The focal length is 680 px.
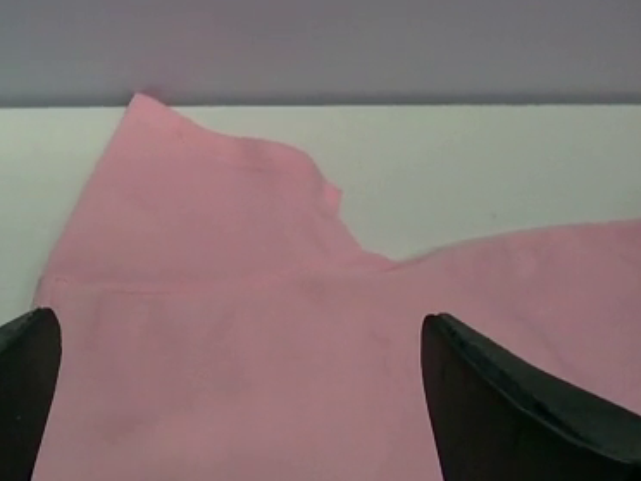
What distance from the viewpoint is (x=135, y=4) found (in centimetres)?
31.7

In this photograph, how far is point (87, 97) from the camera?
37.7 cm

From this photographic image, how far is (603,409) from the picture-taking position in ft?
0.308

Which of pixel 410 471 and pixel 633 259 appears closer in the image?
pixel 410 471

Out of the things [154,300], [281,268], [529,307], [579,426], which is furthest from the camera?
[529,307]

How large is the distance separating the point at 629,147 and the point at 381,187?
242 mm

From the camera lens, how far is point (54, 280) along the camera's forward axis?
0.334 metres

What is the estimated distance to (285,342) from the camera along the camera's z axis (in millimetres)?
369

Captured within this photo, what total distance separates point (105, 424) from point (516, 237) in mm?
295

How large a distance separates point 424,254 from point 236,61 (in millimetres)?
166

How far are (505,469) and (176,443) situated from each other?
0.249 metres

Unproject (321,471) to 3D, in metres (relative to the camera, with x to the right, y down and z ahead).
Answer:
(0.000, 0.117, 0.343)

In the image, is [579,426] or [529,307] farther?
[529,307]

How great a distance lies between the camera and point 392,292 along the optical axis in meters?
0.412

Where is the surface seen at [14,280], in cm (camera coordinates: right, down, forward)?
(-15.3, 2.0, 32.6)

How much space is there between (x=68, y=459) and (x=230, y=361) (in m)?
0.093

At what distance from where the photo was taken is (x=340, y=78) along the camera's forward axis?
1.420ft

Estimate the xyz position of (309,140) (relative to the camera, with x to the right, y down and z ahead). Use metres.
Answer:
(-0.008, -0.064, 0.437)

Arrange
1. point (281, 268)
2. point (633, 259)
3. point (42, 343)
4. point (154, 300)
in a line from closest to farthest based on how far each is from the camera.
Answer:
point (42, 343)
point (154, 300)
point (281, 268)
point (633, 259)

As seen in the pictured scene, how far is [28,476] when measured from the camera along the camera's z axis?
0.416ft

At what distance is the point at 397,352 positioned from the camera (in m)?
0.395

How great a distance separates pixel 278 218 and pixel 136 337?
4.43 inches
